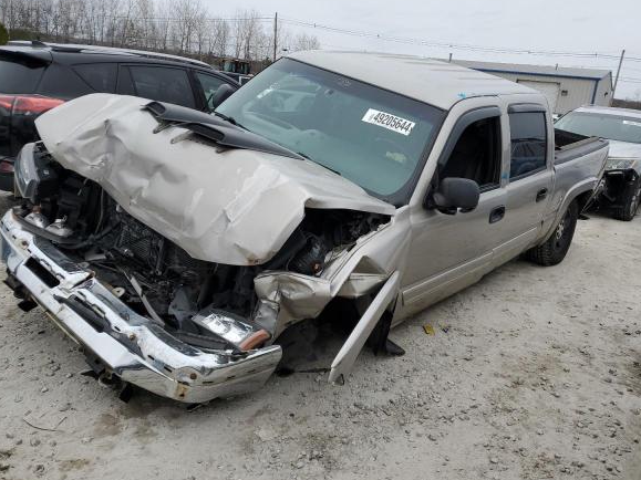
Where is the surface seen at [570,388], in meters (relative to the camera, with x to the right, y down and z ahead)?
(1.74, 1.04, 3.91)

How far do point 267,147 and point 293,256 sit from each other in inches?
27.8

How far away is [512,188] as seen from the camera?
4.55 meters

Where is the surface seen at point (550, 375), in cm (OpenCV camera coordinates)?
(166, 98, 406)

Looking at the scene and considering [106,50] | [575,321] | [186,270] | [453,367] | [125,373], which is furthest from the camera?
[106,50]

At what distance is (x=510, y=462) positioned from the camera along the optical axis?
9.95 ft

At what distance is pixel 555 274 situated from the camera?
629 cm

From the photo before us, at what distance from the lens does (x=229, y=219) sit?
107 inches

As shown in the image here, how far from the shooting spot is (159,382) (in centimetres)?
256

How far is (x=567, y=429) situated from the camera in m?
3.42

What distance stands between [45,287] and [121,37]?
48.2 m

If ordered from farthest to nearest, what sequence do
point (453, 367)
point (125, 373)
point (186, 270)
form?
point (453, 367), point (186, 270), point (125, 373)

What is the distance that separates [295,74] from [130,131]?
1532mm

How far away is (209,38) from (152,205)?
52178 millimetres

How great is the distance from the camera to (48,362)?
10.9 ft

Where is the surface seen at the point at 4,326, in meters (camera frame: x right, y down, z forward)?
(-2.03, 0.56, 3.64)

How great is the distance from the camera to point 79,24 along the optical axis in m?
48.7

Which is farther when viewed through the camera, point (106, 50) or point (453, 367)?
point (106, 50)

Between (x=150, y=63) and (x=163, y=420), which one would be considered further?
(x=150, y=63)

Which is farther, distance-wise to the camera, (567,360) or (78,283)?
(567,360)

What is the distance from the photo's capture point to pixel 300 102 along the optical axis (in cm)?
413

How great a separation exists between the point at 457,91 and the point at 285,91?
1.27 metres

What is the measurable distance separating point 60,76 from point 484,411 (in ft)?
15.6
